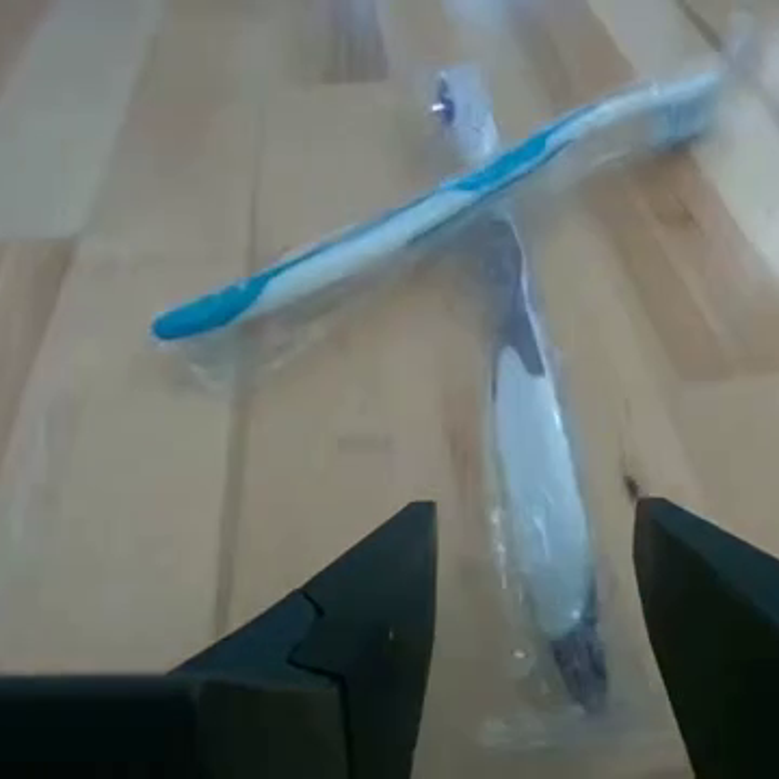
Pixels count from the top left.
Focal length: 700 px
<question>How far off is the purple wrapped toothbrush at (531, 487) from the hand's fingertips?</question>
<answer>2.6 cm</answer>
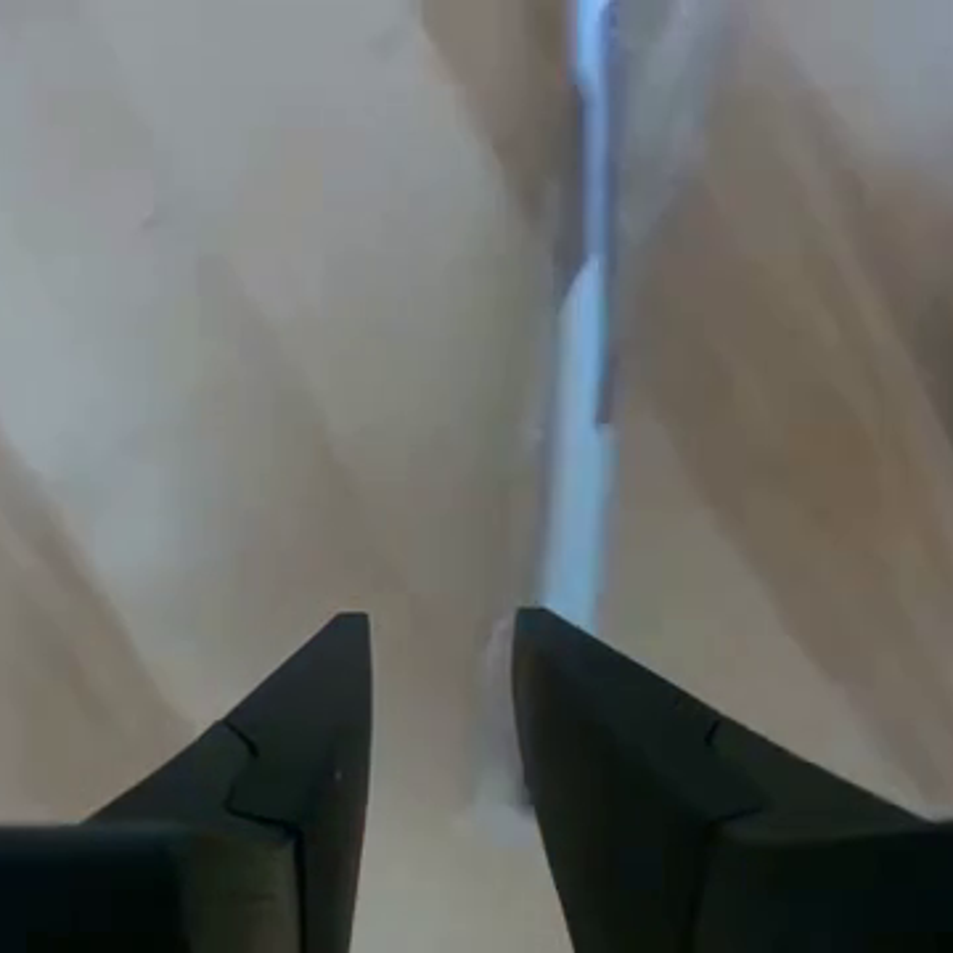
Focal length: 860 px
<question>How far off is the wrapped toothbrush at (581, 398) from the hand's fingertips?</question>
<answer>4.6 cm</answer>
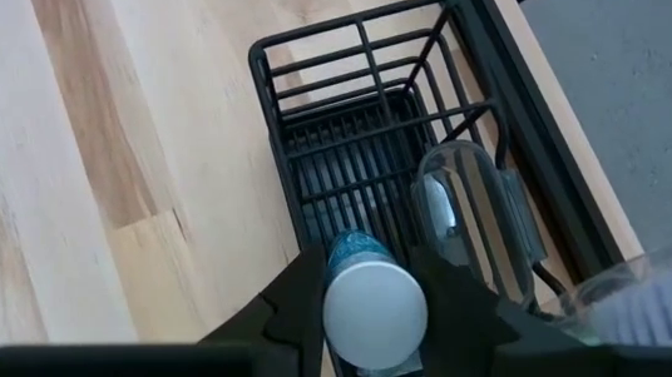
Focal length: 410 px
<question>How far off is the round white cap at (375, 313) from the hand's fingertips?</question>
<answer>3.0 cm</answer>
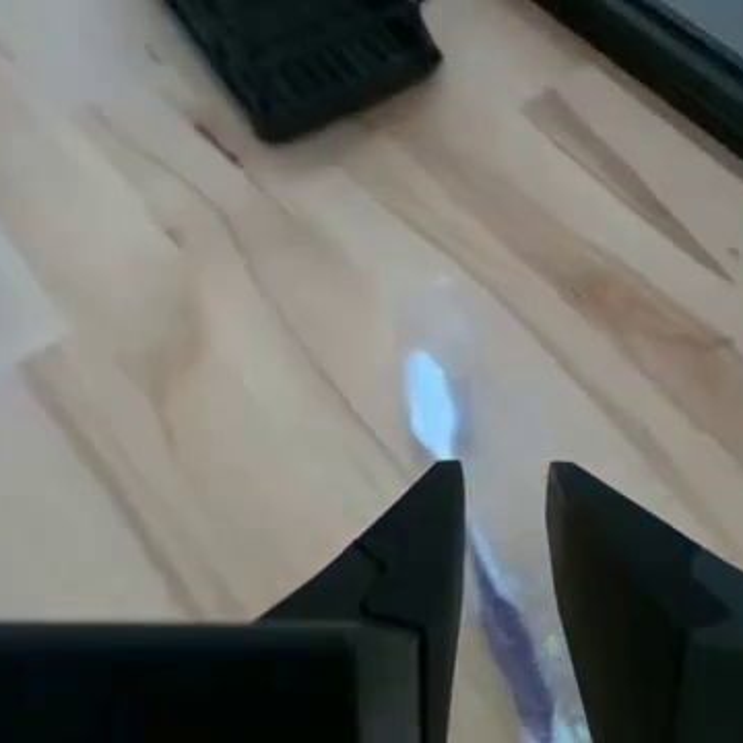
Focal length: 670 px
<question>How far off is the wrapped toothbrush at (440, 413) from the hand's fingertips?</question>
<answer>10.0 cm</answer>
